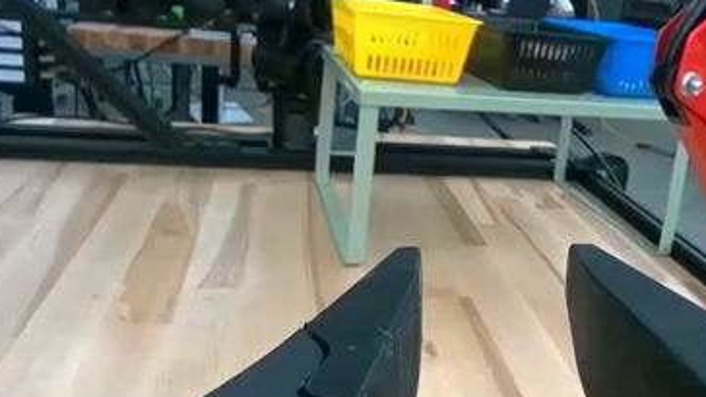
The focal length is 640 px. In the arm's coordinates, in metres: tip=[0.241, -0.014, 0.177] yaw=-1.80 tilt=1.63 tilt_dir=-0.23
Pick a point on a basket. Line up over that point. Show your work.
Basket: pixel (402, 41)
Going straight down, the gripper lands: below the picture
Offset right in the picture ≈ -0.050 m
Offset up in the picture ≈ 0.436 m
Picture right, in the arm's axes = (cos(yaw), sin(yaw)) = (cos(-1.80), sin(-1.80)) = (-0.227, -0.974)
Picture up, in the arm's axes = (-sin(yaw), cos(yaw)) = (0.974, -0.227)
Move = offset right × picture right + offset up × picture up = -0.050 × (-0.227, -0.974) + 0.436 × (0.974, -0.227) = (0.436, -0.050) m
New position = tip + move = (0.241, -0.014) + (0.436, -0.050) = (0.677, -0.064) m
Distance to move = √(0.436² + (-0.050)²) = 0.439 m
Lined up to begin with (within 0.02 m)? 0.439 ≥ 0.02, so no
